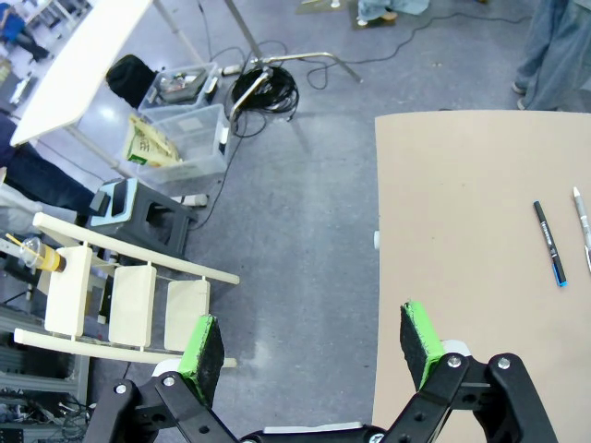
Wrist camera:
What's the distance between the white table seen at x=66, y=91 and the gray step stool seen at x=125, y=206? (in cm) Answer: 55.9 centimeters
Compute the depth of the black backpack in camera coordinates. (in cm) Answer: 195.6 centimeters
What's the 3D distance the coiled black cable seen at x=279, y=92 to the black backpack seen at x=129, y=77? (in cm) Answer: 108.6 centimeters
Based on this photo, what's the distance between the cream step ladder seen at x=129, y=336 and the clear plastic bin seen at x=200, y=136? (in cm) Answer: 124.4 centimeters
